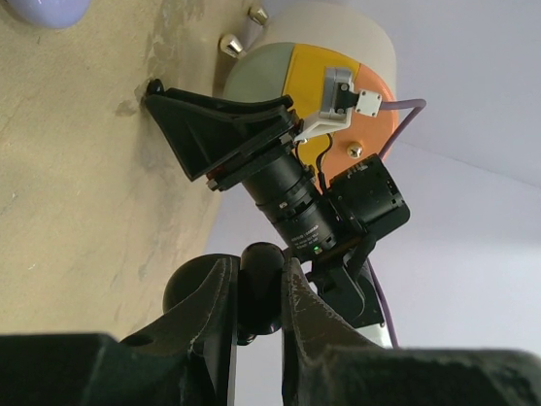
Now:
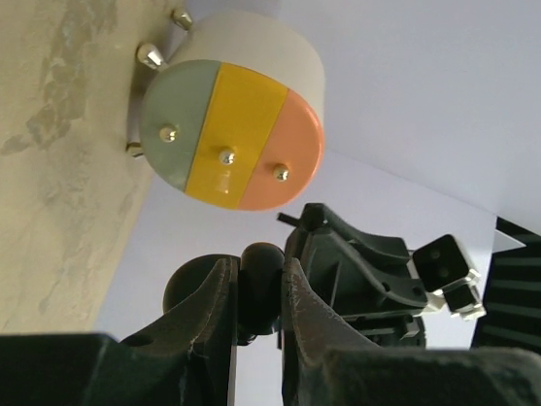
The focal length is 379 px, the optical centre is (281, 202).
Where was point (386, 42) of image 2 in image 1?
[460, 17]
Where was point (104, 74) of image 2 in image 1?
[193, 58]
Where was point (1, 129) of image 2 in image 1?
[116, 92]
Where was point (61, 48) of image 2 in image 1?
[161, 27]
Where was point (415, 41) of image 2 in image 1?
[492, 11]
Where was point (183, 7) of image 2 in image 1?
[258, 4]
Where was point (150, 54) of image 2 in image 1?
[231, 43]
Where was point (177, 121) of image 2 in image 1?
hidden
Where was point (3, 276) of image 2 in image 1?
[113, 230]
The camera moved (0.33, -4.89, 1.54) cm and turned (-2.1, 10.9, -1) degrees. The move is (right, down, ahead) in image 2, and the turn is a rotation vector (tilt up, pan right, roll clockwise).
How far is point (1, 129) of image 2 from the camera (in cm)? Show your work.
Same point in image 1: (116, 92)
Lens distortion: small
Corrected for the turn = (116, 92) rotated by (2.1, -10.9, 1) degrees = (21, 60)
Parallax in y = 60 - 129 = -69 px
Pixels from centre = 60 - 202 = -142 px
Depth = (focal length * move down - pixels from centre * move ahead) / parallax = (379 * (-4.89) - (-142) * 1.54) / (-69) = (-1853.31 - (-218.68)) / (-69) = -1634.63 / (-69) = 23.7 cm
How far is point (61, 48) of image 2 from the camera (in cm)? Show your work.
Same point in image 1: (161, 27)
Lens distortion: small
Corrected for the turn = (161, 27) rotated by (2.1, -10.9, 1) degrees = (76, -9)
Parallax in y = -9 - 48 = -57 px
Pixels from centre = -9 - 202 = -211 px
Depth = (focal length * move down - pixels from centre * move ahead) / parallax = (379 * (-4.89) - (-211) * 1.54) / (-57) = (-1853.31 - (-324.94)) / (-57) = -1528.37 / (-57) = 26.8 cm
